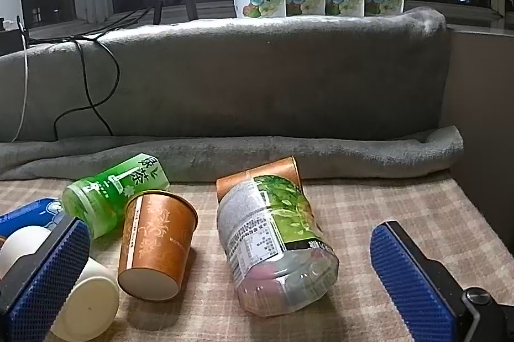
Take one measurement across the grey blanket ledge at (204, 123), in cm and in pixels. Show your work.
True span ≈ 21.1 cm
Edge pixels: (199, 20), (208, 182)
Span in pixels = √((208 − 199)² + (182 − 20)²) = 162 px
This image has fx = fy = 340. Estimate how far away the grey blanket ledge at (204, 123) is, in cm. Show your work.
Distance from the camera = focal length × true span ÷ span in pixels = 340 × 21.1 ÷ 162 = 44.3 cm
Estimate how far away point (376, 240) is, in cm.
10.5
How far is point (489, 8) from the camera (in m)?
1.003
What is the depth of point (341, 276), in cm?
27.1
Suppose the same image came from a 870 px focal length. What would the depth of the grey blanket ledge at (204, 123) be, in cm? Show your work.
Distance from the camera = focal length × true span ÷ span in pixels = 870 × 21.1 ÷ 162 = 113.3 cm
